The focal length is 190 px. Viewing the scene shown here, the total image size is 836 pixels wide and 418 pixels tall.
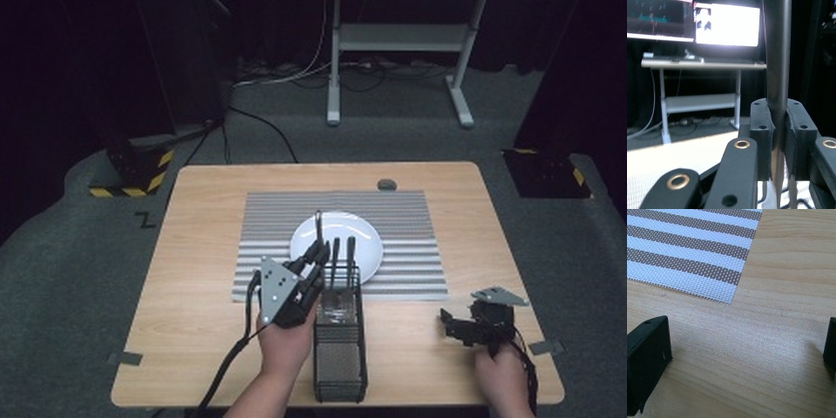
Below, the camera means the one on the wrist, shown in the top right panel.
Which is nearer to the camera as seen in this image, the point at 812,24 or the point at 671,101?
the point at 812,24

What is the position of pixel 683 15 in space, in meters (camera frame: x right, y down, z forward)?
(-0.401, -0.747, 1.656)

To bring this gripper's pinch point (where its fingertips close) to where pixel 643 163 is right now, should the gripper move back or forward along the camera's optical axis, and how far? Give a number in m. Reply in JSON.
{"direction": "forward", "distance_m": 0.337}

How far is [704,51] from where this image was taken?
1.907 meters

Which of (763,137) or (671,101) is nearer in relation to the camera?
(763,137)

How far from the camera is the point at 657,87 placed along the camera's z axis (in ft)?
6.246

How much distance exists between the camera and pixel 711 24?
1.745 metres

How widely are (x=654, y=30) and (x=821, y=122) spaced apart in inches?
60.84

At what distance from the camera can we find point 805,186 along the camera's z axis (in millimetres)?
366

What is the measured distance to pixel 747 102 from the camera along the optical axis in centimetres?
237.6

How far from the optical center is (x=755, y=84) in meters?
2.347

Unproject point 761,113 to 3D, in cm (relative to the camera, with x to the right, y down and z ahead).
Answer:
(1.4, 0.4, 8.9)

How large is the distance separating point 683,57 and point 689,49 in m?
0.223

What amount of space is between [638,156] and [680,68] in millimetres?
1014

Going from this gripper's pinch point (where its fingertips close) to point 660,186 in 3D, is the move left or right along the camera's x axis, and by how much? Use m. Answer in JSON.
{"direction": "left", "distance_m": 0.044}

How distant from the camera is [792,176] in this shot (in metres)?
0.081

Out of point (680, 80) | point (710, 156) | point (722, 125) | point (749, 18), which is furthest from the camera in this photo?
point (722, 125)

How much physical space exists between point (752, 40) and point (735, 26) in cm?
22.0

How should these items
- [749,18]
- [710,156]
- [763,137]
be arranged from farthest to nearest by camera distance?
[749,18], [710,156], [763,137]

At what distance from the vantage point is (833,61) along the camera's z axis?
4.324 ft

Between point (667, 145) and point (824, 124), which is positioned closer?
point (667, 145)

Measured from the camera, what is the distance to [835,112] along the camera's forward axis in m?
1.320

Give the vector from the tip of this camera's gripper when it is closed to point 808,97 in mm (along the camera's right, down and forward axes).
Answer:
(592, -60, 1336)

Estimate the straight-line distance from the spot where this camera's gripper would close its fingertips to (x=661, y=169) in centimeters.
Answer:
38.1

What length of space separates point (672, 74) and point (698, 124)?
1.934 feet

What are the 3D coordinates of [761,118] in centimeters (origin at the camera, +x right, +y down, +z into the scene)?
(1.4, 0.6, 8.4)

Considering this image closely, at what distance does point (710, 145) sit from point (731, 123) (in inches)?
63.19
